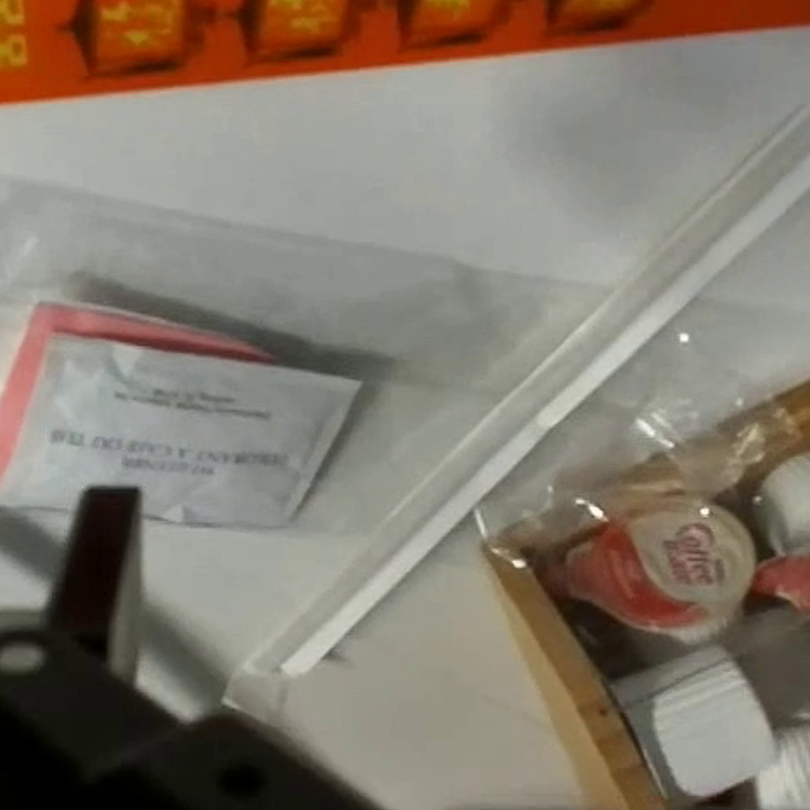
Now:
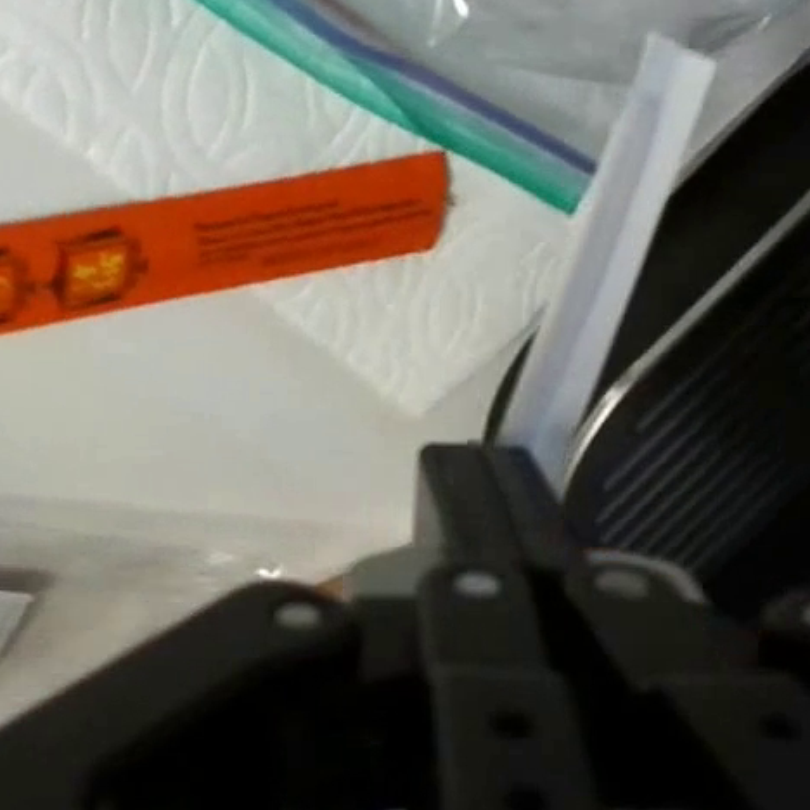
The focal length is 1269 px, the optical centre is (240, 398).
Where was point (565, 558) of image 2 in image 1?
on the gripper
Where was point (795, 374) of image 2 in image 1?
out of view
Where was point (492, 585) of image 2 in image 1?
on the gripper
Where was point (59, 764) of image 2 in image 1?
on the gripper
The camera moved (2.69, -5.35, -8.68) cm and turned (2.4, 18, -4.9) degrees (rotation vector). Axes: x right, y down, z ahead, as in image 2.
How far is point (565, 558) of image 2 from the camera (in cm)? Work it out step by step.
Match in image 1: it moves with the camera, so can't triangulate
Estimated depth ≈ 13.5 cm
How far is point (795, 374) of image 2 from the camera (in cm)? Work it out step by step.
Match in image 1: out of view, so can't triangulate
Estimated depth ≈ 39.5 cm
